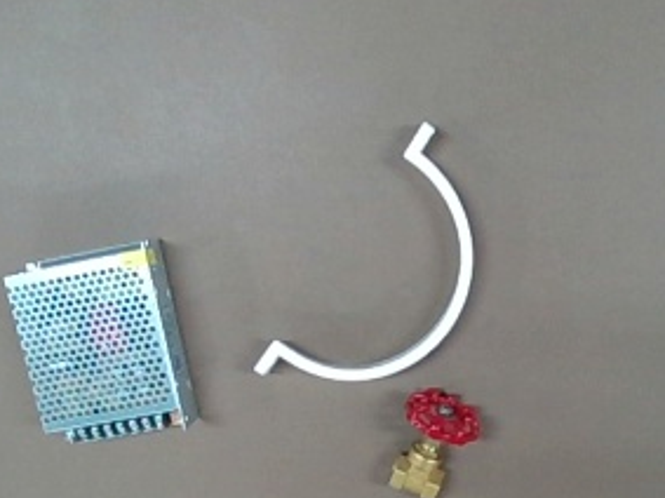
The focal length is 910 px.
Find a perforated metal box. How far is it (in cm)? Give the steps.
Position in the image: (97, 320)
Opposite edges: (80, 255), (121, 436)
Span in the image = √((121 − 80)² + (436 − 255)²) = 186 px
True span ≈ 12.6 cm
Depth = focal length × true span / span in the image = 910 × 12.6 / 186 = 61.6 cm
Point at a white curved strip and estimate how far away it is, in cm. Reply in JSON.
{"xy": [278, 351], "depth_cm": 61.2}
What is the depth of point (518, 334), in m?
0.62
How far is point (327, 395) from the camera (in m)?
0.64
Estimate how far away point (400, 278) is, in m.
0.62
